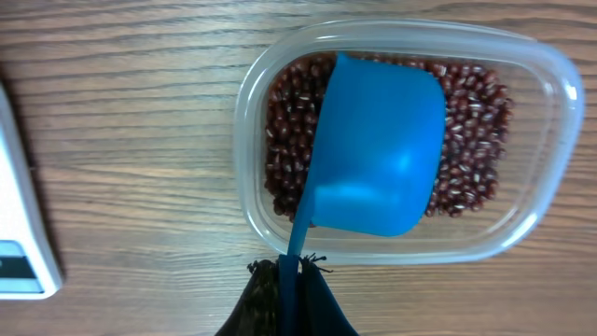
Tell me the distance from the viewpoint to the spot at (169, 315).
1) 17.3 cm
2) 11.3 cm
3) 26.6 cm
3
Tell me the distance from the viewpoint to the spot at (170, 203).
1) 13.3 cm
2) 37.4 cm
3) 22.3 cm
3
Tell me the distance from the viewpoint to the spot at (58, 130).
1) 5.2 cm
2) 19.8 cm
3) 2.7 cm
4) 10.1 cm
2
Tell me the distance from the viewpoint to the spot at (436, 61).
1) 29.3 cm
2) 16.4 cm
2
